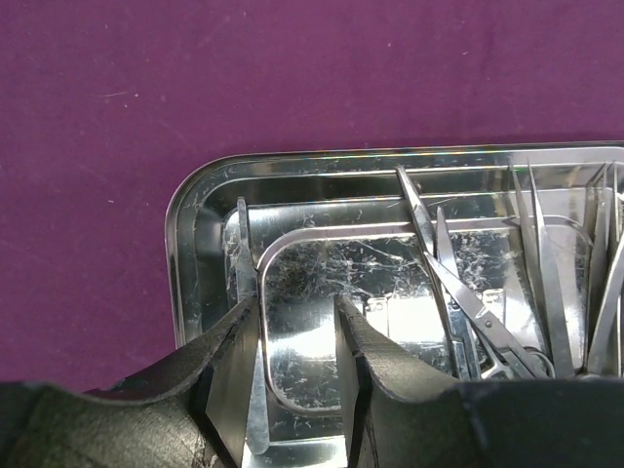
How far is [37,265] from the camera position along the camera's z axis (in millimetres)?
169

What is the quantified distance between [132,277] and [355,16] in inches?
6.10

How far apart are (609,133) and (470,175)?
0.07m

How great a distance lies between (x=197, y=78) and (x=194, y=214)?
0.06 metres

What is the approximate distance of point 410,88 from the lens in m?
0.17

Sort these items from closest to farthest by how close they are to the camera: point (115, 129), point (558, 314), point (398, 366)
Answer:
1. point (398, 366)
2. point (115, 129)
3. point (558, 314)

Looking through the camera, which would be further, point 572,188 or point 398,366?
point 572,188

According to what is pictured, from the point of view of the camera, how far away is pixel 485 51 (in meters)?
0.17

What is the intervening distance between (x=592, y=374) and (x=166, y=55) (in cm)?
25.7

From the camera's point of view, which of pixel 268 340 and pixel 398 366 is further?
pixel 268 340

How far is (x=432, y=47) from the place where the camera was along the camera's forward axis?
0.17 metres

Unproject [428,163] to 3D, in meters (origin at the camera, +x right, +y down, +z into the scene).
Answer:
(0.051, -0.034, 0.175)

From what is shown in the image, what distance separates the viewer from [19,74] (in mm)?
159

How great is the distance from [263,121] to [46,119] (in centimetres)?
9.3

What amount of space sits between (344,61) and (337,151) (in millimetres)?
40

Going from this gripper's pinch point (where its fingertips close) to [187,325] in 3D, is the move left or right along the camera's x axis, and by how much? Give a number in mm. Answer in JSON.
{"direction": "left", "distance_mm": 51}

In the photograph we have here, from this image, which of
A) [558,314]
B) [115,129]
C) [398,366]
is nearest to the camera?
[398,366]

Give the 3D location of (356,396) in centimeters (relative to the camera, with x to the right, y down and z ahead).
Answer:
(0.8, 3.2, 7.5)

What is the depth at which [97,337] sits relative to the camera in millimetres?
175

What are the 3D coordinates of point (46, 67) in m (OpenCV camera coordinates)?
(-0.116, -0.072, 0.160)

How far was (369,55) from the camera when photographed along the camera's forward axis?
0.17 metres

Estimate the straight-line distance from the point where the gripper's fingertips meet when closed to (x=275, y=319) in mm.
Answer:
37

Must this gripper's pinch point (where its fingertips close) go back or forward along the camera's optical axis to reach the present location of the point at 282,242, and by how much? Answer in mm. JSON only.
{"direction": "forward", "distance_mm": 28}

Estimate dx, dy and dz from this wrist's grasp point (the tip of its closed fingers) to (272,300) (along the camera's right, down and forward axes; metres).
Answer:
(-0.013, 0.006, 0.031)

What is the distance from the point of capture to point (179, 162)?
16.9 cm

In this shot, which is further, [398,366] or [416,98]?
[416,98]

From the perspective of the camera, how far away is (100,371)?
0.18 meters
